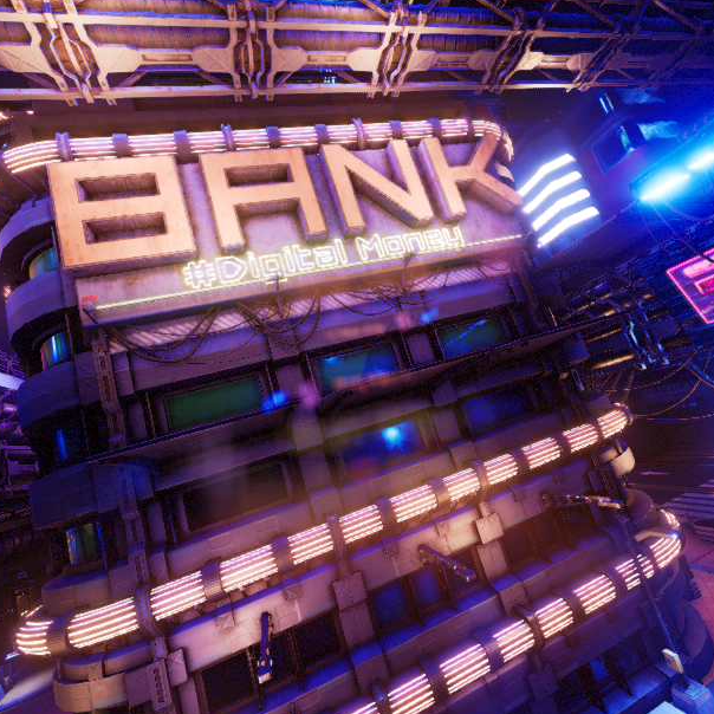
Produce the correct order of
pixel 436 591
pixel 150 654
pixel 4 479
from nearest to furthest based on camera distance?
1. pixel 150 654
2. pixel 436 591
3. pixel 4 479

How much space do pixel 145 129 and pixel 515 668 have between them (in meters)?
23.7

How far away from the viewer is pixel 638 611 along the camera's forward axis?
43.5ft

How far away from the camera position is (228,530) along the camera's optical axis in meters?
11.1

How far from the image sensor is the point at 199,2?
34.7 ft

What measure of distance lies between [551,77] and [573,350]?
505 inches

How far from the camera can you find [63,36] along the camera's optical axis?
10414 mm

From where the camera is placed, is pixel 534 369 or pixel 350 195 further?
pixel 534 369

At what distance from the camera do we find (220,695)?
10.7 metres

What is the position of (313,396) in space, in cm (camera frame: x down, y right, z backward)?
(136, -148, -1310)

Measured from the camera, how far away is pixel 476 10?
13.2 meters

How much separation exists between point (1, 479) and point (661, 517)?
3074cm

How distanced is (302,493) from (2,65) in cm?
1470

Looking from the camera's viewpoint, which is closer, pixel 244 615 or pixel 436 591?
pixel 244 615

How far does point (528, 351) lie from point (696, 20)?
17473 millimetres

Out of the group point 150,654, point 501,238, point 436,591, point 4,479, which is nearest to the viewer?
point 150,654

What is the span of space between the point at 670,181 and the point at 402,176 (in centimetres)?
1255

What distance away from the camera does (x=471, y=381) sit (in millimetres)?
14056

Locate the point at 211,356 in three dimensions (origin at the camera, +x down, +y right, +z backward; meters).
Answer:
(-0.03, -4.66, -12.17)

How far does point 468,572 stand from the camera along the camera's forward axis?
9207 mm

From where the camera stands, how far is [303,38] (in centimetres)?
1247

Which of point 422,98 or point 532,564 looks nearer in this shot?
point 532,564

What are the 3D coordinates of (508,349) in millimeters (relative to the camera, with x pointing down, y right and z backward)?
(-226, 4331, -10703)
